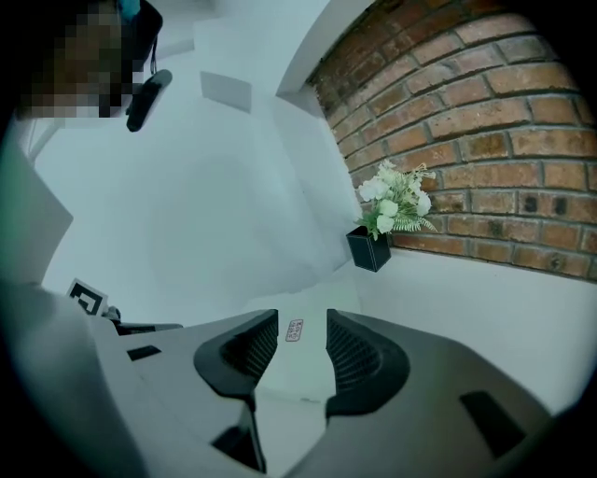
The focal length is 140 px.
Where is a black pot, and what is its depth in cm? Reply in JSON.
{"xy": [369, 253], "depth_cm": 38.3}
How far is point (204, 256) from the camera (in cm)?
47.1
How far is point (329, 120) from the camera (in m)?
0.442
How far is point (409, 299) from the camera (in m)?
0.263
